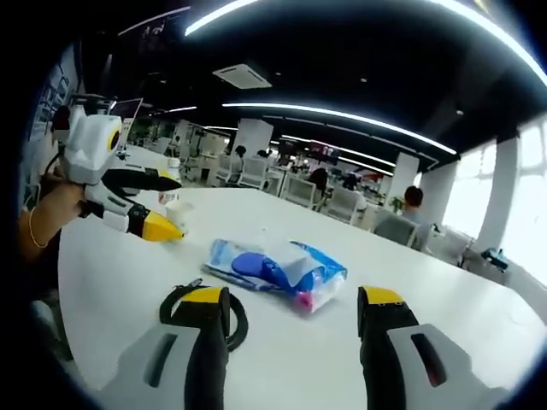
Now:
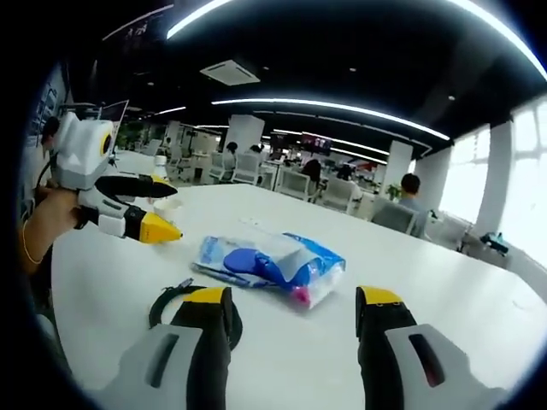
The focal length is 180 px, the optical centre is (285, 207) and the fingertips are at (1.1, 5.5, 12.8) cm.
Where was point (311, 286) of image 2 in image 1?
[314, 291]
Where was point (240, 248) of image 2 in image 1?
[248, 253]
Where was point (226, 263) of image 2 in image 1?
[234, 266]
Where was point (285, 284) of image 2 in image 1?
[290, 288]
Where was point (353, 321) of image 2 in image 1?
[355, 323]
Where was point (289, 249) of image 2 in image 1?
[295, 257]
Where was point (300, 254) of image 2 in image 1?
[305, 261]
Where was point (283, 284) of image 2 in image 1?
[288, 288]
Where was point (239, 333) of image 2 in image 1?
[244, 334]
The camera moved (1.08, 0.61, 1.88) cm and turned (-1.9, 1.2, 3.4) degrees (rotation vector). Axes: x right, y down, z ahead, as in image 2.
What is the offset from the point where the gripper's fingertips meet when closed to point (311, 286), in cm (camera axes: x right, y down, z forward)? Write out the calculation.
Same point in image 1: (314, 291)
Lens distortion: small
Without the rotation = (314, 291) rotated by (1.9, -1.2, -3.4) degrees = (314, 282)
Shift in y = 282 − 286 = -4 px, too small to triangulate
Depth ≈ 25.1 cm
Right of the camera ≈ 3.9 cm
Down from the camera ≈ 11.9 cm
Offset = (right, down, depth) − fingertips = (3.9, 11.9, 25.1) − (1.1, 5.5, 12.8) = (2.8, 6.4, 12.3) cm
Between the fingers? no
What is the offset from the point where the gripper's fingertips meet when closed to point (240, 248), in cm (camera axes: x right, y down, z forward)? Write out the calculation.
Same point in image 1: (248, 253)
Lens distortion: small
Without the rotation = (248, 253) rotated by (1.9, -1.2, -3.4) degrees = (247, 249)
Shift in x = 247 − 240 = 7 px, too small to triangulate
Depth ≈ 37.2 cm
Right of the camera ≈ -9.7 cm
Down from the camera ≈ 9.0 cm
Offset = (right, down, depth) − fingertips = (-9.7, 9.0, 37.2) − (1.1, 5.5, 12.8) = (-10.8, 3.5, 24.4) cm
Between the fingers? no
